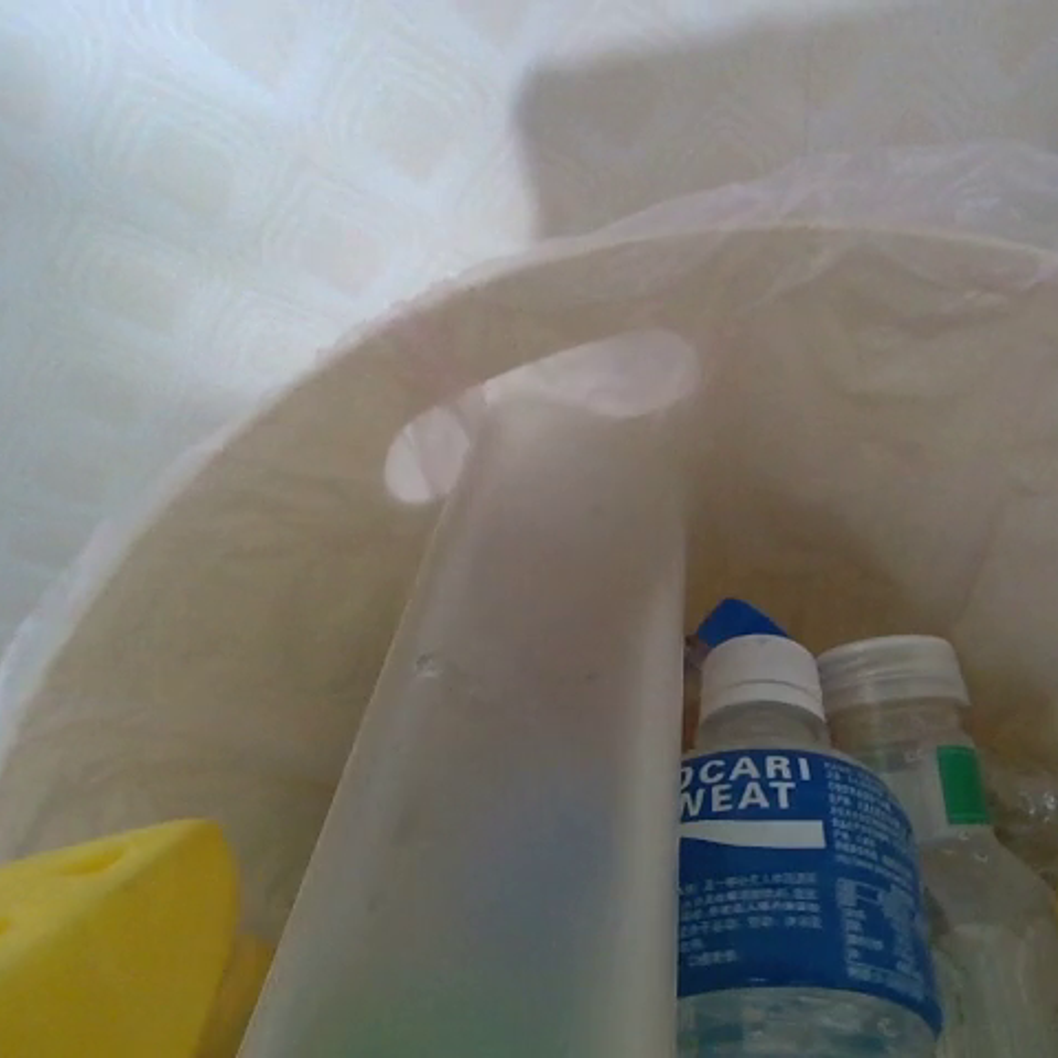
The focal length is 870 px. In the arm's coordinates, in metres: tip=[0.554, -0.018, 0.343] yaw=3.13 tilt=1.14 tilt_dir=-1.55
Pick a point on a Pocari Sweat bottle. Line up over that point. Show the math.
Pocari Sweat bottle: at (796, 871)
Where the gripper would land: (680, 1026)
Error right in the picture ~ 0.023 m
Error up in the picture ~ 0.025 m
Picture right, in the arm's axes = (cos(yaw), sin(yaw)) = (cos(3.13), sin(3.13)) = (-1.000, 0.012)
Picture up, in the arm's axes = (-sin(yaw), cos(yaw)) = (-0.012, -1.000)
Move = error right * picture right + error up * picture up = 0.023 * (-1.000, 0.012) + 0.025 * (-0.012, -1.000) = (-0.023, -0.025) m
New position = tip + move = (0.554, -0.018) + (-0.023, -0.025) = (0.531, -0.043) m
Distance to move = sqrt((-0.023)**2 + (-0.025)**2) = 0.034 m
Lined up already (within 0.02 m)? 0.034 >= 0.02, so no
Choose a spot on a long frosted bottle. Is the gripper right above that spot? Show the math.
Long frosted bottle: at (519, 772)
Where the gripper would land: (680, 1026)
Error right in the picture ~ -0.024 m
Error up in the picture ~ 0.030 m
Picture right, in the arm's axes = (cos(yaw), sin(yaw)) = (cos(3.13), sin(3.13)) = (-1.000, 0.012)
Picture up, in the arm's axes = (-sin(yaw), cos(yaw)) = (-0.012, -1.000)
Move = error right * picture right + error up * picture up = -0.024 * (-1.000, 0.012) + 0.030 * (-0.012, -1.000) = (0.024, -0.030) m
New position = tip + move = (0.554, -0.018) + (0.024, -0.030) = (0.578, -0.048) m
Distance to move = sqrt(0.024**2 + (-0.030)**2) = 0.038 m
Lined up (within 0.02 m)? 0.038 >= 0.02, so no
